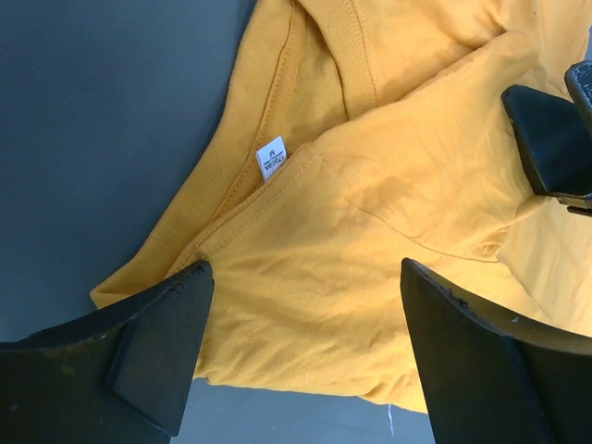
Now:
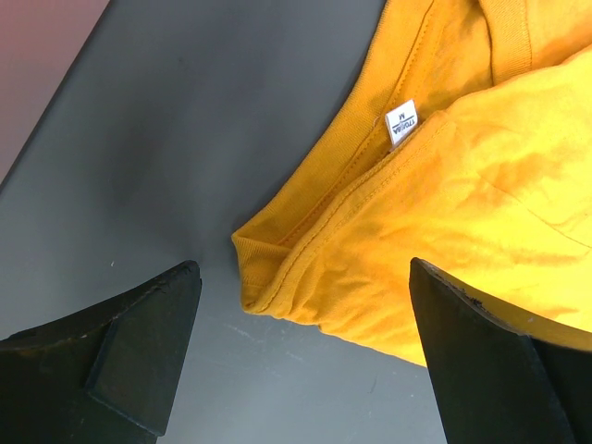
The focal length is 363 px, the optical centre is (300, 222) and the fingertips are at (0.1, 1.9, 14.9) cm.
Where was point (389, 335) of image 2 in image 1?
[282, 370]
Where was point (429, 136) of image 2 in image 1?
[297, 169]
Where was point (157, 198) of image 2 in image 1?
out of view
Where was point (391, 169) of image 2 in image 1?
[261, 204]
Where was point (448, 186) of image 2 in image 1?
[319, 214]
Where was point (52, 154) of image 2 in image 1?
out of view
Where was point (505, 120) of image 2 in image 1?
[364, 150]
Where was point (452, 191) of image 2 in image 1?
[324, 218]
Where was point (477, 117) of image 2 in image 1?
[340, 149]
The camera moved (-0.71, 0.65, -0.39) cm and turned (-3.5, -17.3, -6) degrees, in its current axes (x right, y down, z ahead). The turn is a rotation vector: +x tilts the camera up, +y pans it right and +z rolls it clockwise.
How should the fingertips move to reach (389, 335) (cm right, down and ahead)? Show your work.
Match in image 1: (282, 370)
Lens distortion: small
With the camera's turn undone = (282, 370) rotated by (3.5, 17.3, 6) degrees = (378, 351)
Disparity in y = 351 − 335 = 16 px
Pixels from centre = 351 − 222 = 129 px
Depth = (focal length × move down − pixels from centre × move ahead) / disparity = (363 × 0.65 − 129 × (-0.39)) / 16 = (235.95 − (-50.31)) / 16 = 286.26 / 16 = 17.9 cm
Right of the camera = (x − centre x) × depth / focal length = (389 − 300) × 17.9 / 363 = 4.4 cm
Down from the camera = (y − centre y) × depth / focal length = (335 − 222) × 17.9 / 363 = 5.6 cm
Offset = (right, down, depth) − fingertips = (4.4, 5.6, 17.9) − (0.1, 1.9, 14.9) = (4.3, 3.7, 3.0) cm
Would closing now pinch that exact spot? no
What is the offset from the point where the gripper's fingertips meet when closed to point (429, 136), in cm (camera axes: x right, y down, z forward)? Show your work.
Match in image 1: (297, 169)
Lens distortion: small, but there's too little parallax to triangulate reliably
Estimated depth ≈ 15.9 cm
Right of the camera = (x − centre x) × depth / focal length = (429 − 300) × 15.9 / 363 = 5.7 cm
Down from the camera = (y − centre y) × depth / focal length = (136 − 222) × 15.9 / 363 = -3.8 cm
Offset = (right, down, depth) − fingertips = (5.7, -3.8, 15.9) − (0.1, 1.9, 14.9) = (5.6, -5.7, 1.0) cm
Would closing now pinch that exact spot? no
